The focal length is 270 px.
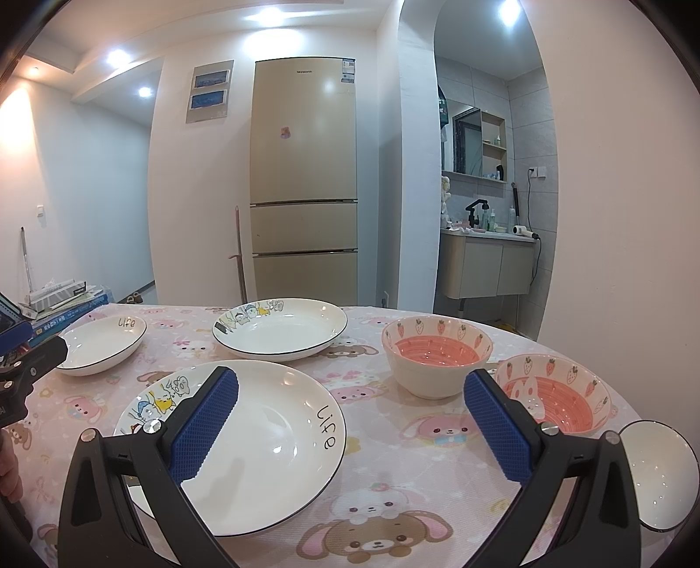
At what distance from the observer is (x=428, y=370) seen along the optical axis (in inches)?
8.88

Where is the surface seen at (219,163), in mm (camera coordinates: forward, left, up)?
(1511, 868, 864)

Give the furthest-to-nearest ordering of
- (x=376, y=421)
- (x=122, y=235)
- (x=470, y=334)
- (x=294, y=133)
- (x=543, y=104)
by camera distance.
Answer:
(x=122, y=235) → (x=543, y=104) → (x=294, y=133) → (x=470, y=334) → (x=376, y=421)

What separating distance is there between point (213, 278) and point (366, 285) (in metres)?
1.108

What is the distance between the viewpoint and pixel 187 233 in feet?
5.276

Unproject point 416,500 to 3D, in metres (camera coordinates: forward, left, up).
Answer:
(0.146, -0.049, -0.150)

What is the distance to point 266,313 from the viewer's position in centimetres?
46.7

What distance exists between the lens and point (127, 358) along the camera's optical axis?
0.975 ft

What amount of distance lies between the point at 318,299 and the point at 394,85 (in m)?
1.354

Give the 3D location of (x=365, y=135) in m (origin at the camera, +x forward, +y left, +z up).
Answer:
(1.642, -0.118, 1.090)

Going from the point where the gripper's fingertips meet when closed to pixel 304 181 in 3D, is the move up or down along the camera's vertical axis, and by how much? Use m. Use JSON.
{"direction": "up", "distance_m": 0.563}

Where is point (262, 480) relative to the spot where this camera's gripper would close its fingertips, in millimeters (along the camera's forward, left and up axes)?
(28, 66, -105)

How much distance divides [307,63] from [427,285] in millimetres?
1427

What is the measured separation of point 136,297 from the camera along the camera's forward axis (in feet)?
8.581

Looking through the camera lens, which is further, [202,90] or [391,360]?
[202,90]

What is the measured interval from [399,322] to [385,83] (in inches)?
69.32

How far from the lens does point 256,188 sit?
117.0 centimetres

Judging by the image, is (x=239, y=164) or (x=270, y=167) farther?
(x=239, y=164)

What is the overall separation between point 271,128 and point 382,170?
82.7cm

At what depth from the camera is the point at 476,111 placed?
159.8cm

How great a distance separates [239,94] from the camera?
4.532 ft

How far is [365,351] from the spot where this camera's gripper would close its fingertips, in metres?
0.247

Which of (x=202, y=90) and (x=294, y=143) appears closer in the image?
(x=294, y=143)

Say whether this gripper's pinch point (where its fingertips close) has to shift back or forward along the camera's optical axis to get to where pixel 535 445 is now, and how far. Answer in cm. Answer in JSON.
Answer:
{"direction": "back", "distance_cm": 7.7}

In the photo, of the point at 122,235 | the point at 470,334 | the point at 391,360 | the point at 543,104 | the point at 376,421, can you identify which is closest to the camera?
the point at 376,421

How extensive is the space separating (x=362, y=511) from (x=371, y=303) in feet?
6.130

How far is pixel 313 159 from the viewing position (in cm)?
117.1
